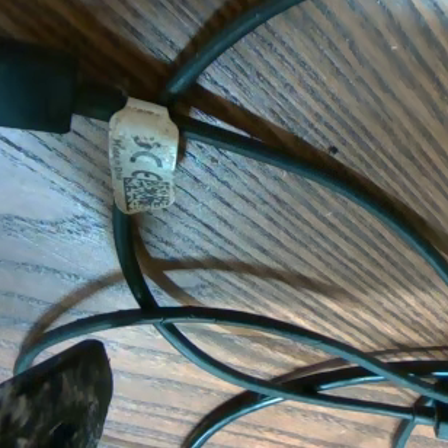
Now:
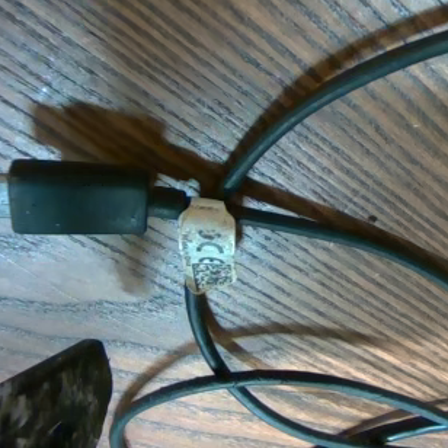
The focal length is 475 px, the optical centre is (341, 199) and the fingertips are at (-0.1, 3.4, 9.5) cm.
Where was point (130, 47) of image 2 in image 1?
out of view
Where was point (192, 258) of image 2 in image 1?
[124, 170]
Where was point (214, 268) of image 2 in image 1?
[149, 185]
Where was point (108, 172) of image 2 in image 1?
[22, 50]
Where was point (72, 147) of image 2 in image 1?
out of view
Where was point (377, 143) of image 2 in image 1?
[349, 62]
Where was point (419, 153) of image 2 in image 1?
[393, 80]
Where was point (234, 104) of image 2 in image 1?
out of view
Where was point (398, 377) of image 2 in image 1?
[337, 326]
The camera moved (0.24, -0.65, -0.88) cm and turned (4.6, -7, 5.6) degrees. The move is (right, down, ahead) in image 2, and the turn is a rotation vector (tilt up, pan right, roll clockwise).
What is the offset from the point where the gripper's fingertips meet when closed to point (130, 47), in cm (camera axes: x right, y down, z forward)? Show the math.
In image 1: out of view, so can't triangulate
Depth ≈ 7.6 cm
Right of the camera = (x - centre x) * depth / focal length = (130 - 341) * 7.6 / 475 = -3.4 cm
Down from the camera = (y - centre y) * depth / focal length = (47 - 199) * 7.6 / 475 = -2.4 cm
Offset = (right, down, depth) - fingertips = (-3.4, -2.4, 7.6) - (-0.1, 3.4, 9.5) = (-3.3, -5.8, -1.9) cm
Is that point where the fingertips would close? no
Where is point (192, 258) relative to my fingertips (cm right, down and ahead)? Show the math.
In image 1: (124, 170)
Lens distortion: small
Corrected for the turn = (124, 170) rotated by (-4.6, 7, -5.6) degrees = (191, 226)
Parallax in y = 226 - 258 = -32 px
Pixels from centre = 226 - 199 = 27 px
Depth = (focal length * move down - pixels from centre * move ahead) / parallax = (475 * (-0.65) - 27 * (-0.88)) / (-32) = (-308.75 - (-23.76)) / (-32) = -284.99 / (-32) = 8.9 cm
Right of the camera = (x - centre x) * depth / focal length = (192 - 341) * 8.9 / 475 = -2.8 cm
Down from the camera = (y - centre y) * depth / focal length = (258 - 199) * 8.9 / 475 = 1.1 cm
Offset = (right, down, depth) - fingertips = (-2.8, 1.1, 8.9) - (-0.1, 3.4, 9.5) = (-2.7, -2.3, -0.6) cm
Is that point where the fingertips would close? no
